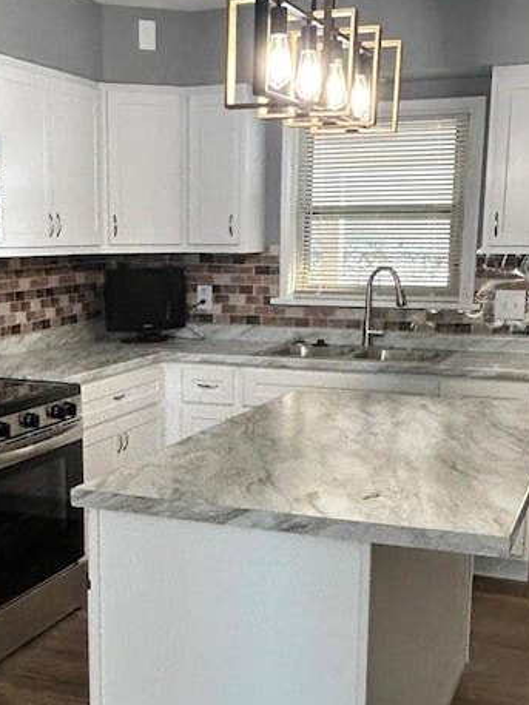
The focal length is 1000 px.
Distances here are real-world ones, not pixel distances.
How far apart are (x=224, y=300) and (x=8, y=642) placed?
93.0 inches

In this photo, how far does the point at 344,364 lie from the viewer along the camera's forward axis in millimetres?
4441

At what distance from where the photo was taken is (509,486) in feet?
7.24

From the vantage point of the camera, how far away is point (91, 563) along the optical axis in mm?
2205

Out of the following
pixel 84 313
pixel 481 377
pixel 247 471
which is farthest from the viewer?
pixel 84 313

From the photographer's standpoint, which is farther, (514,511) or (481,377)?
(481,377)

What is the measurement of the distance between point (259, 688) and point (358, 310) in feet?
10.2

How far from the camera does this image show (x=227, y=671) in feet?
6.97

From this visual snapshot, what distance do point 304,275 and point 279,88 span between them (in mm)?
2961

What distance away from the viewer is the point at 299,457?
8.04 ft

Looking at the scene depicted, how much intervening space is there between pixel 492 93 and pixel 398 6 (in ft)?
1.84

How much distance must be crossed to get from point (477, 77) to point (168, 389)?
200cm

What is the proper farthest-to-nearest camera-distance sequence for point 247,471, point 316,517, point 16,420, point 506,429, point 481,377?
point 481,377
point 16,420
point 506,429
point 247,471
point 316,517

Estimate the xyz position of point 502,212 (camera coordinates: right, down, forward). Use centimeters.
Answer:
(102, -60, 453)

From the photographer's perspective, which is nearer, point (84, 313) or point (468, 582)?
point (468, 582)

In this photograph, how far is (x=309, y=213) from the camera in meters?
5.12

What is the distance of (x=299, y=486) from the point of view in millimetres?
2169

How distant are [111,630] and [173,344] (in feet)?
9.46

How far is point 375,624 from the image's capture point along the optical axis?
6.79 ft

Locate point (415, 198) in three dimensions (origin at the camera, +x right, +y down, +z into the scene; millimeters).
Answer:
(713, -727, 4947)

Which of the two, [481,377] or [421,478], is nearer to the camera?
[421,478]

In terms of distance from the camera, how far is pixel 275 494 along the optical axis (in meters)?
2.11

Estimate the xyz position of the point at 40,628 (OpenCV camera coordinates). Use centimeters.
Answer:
(-82, 102, 358)
